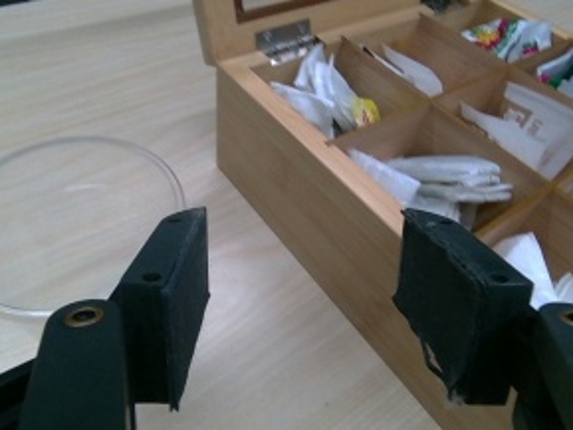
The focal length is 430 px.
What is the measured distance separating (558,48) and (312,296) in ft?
0.736

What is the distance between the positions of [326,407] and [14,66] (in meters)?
0.340

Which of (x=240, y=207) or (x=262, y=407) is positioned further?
(x=240, y=207)

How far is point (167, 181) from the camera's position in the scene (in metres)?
0.146

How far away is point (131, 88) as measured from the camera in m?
0.329

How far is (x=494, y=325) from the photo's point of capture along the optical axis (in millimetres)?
74

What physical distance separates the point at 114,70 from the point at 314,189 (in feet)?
0.766

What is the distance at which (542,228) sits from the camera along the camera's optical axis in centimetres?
20.1

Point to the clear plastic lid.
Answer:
[62, 226]

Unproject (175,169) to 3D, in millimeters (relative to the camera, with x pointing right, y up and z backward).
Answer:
(-72, 30, -277)

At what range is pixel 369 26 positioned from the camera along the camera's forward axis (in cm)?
27.2

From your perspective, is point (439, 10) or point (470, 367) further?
point (439, 10)

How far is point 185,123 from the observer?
12.11 inches

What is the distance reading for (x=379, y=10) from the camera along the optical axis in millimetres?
282

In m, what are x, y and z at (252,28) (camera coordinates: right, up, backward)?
(-0.019, 0.101, -0.234)

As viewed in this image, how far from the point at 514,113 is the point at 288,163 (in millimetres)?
140

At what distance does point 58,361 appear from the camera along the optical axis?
57 millimetres

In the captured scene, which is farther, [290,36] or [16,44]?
[16,44]
